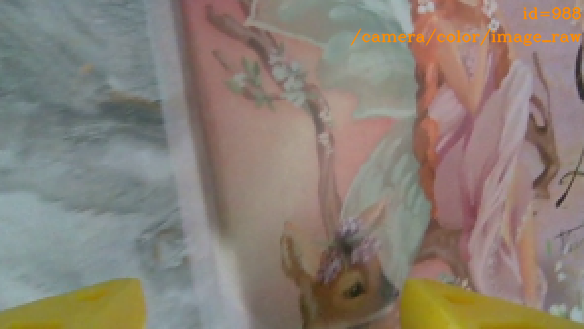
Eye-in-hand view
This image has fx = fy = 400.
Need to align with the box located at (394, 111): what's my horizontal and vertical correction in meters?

0.031 m to the right and 0.038 m up

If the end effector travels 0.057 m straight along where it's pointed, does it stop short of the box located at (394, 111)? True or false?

False

